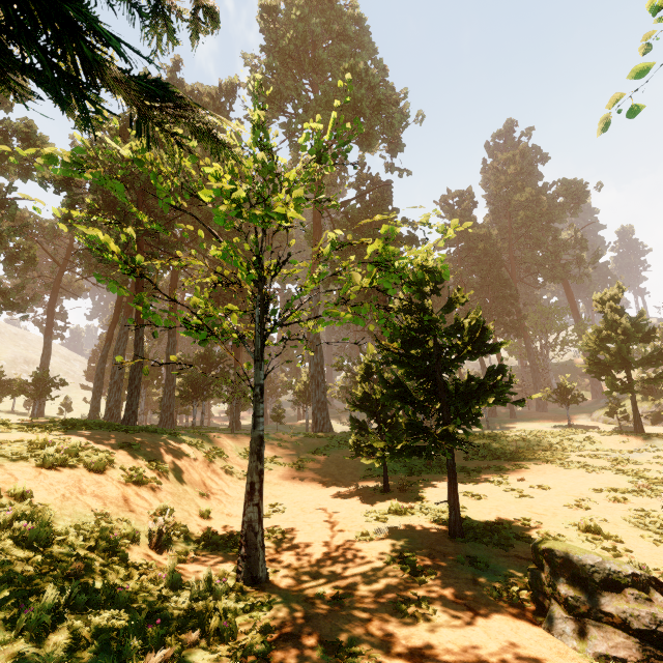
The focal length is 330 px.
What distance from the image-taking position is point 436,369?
1080 cm

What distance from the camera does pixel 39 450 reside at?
1041cm

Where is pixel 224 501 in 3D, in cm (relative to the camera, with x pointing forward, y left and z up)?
(1360, 440, -699)

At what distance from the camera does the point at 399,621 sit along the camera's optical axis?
5945 mm

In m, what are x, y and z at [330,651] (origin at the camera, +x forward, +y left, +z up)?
(5.10, 0.01, -4.91)

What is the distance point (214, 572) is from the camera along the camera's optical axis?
793 cm

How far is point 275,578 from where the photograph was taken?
7.73 metres

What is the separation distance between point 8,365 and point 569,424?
344 ft

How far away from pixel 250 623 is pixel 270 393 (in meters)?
51.9

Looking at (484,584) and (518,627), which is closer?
(518,627)

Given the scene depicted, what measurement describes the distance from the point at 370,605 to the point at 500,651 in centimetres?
238

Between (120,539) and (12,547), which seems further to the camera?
(120,539)

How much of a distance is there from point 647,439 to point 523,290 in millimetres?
47593

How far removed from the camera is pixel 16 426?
12.8 metres

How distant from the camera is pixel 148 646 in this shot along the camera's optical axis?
4.59 m

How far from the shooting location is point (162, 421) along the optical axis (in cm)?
2709

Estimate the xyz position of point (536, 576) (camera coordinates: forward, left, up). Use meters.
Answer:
(6.40, -3.95, -4.73)

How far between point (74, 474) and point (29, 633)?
665 cm

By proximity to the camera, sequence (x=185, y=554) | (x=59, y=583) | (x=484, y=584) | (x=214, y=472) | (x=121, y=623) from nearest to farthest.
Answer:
(x=121, y=623) → (x=59, y=583) → (x=484, y=584) → (x=185, y=554) → (x=214, y=472)

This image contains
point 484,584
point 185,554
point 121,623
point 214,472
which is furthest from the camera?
point 214,472

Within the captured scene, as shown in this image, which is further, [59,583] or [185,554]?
[185,554]

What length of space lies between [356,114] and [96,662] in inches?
1355

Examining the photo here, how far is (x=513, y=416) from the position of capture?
143 feet
